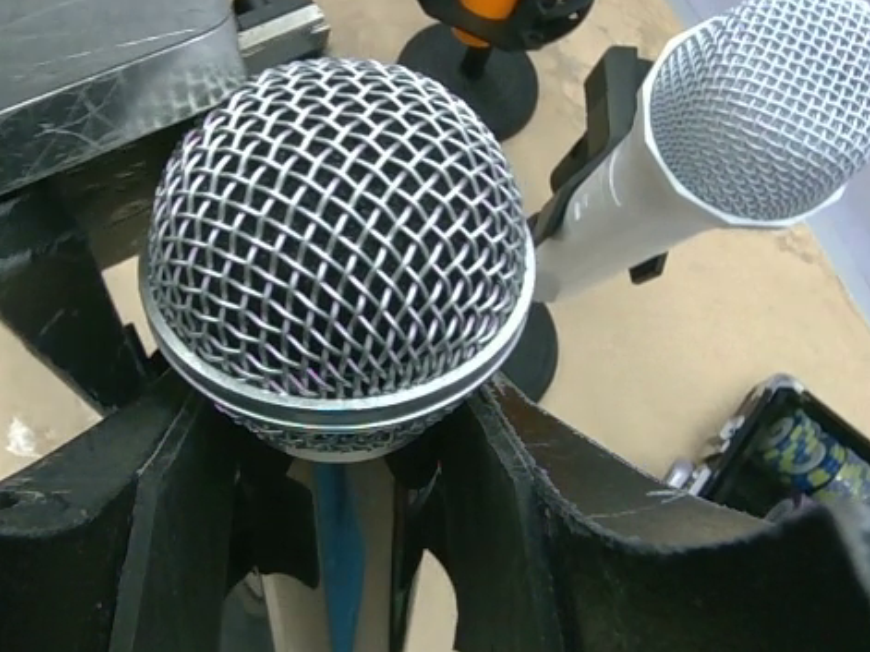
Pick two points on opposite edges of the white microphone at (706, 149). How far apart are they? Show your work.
True size ≈ 4.3 cm
Opposite edges: (660, 56), (746, 228)
Size in pixels = √((746 − 660)² + (228 − 56)²) = 192 px
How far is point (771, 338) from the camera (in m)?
0.545
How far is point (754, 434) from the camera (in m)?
0.468
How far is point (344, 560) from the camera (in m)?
0.128
